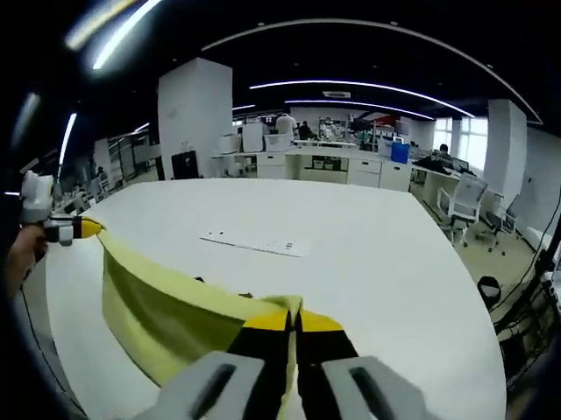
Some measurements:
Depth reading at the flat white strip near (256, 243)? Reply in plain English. I'd say 45.1 centimeters.
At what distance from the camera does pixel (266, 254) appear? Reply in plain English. Its depth is about 41.3 centimeters.
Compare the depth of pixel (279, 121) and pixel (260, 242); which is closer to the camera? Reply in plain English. Closer: pixel (260, 242)
